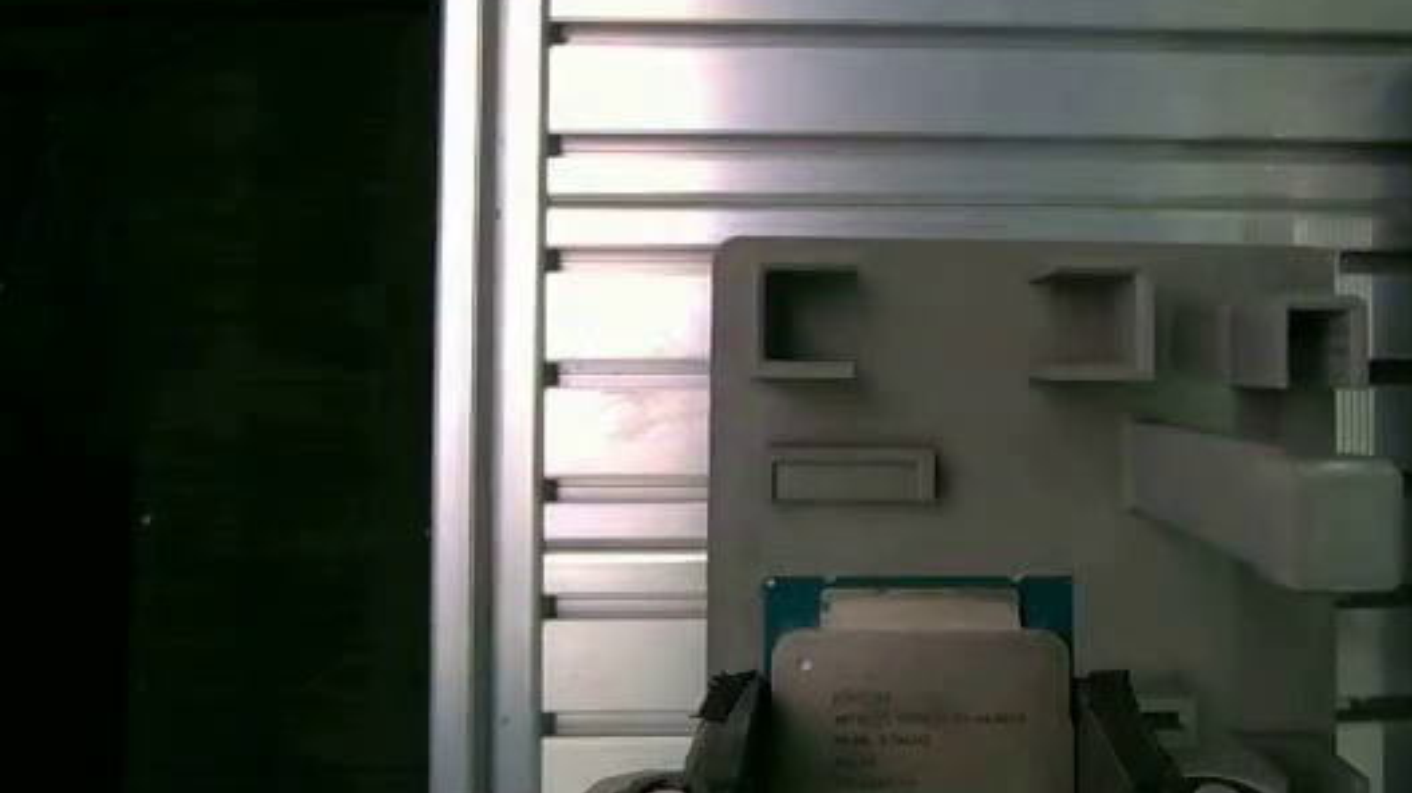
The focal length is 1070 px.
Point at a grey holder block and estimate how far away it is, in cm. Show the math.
Position in the image: (1314, 523)
Edge pixels: (1257, 570), (1276, 448)
Span in pixels = sqrt((1276 - 1257)**2 + (570 - 448)**2) = 123 px
Actual span ~ 2.8 cm
Depth = focal length * actual span / span in pixels = 1070 * 2.8 / 123 = 24.4 cm
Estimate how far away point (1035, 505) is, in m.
0.36
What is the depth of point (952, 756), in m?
0.15
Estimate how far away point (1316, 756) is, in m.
0.35
